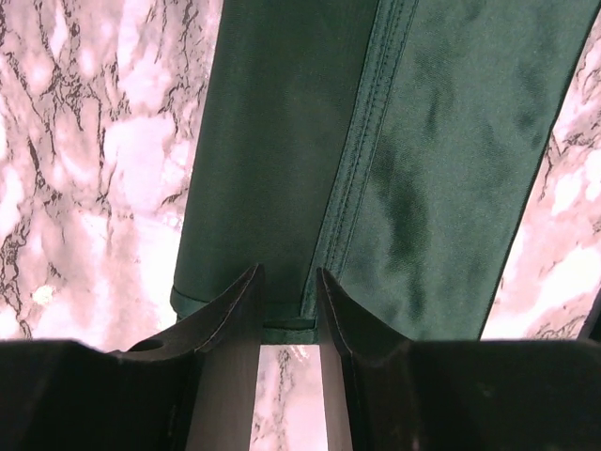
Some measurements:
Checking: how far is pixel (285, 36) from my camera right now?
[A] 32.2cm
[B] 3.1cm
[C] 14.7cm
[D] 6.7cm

C

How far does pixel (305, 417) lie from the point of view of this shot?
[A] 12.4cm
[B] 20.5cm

B

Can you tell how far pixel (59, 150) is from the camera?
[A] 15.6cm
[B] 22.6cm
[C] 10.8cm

A

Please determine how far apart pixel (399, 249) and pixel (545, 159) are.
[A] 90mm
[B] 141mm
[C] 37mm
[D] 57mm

A

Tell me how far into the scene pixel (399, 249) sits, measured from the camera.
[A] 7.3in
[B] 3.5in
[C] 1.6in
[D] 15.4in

A

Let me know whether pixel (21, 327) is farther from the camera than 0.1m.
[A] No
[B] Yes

B

